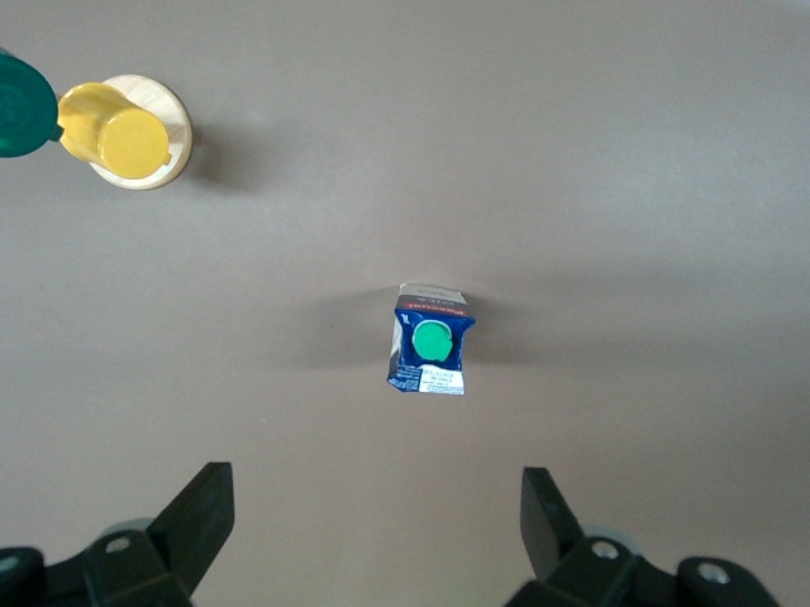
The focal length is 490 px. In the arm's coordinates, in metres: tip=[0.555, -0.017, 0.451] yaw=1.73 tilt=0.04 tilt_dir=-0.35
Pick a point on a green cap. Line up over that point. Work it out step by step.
Green cap: pixel (432, 334)
Spot straight below the gripper: (402, 344)
Gap right in the image ~ 0.025 m
Gap up in the image ~ 0.010 m
Image right, in the arm's axes = (cos(yaw), sin(yaw)) = (cos(1.73), sin(1.73)) = (-0.159, 0.987)
Image up, in the arm's axes = (-sin(yaw), cos(yaw)) = (-0.987, -0.159)
Move = gap right * image right + gap up * image up = 0.025 * (-0.159, 0.987) + 0.010 * (-0.987, -0.159) = (-0.014, 0.023) m
Target = tip + move = (0.555, -0.017) + (-0.014, 0.023) = (0.541, 0.006) m
Length of the move = sqrt((-0.014)**2 + 0.023**2) = 0.027 m
Already lined up (within 0.02 m)? 0.027 >= 0.02, so no
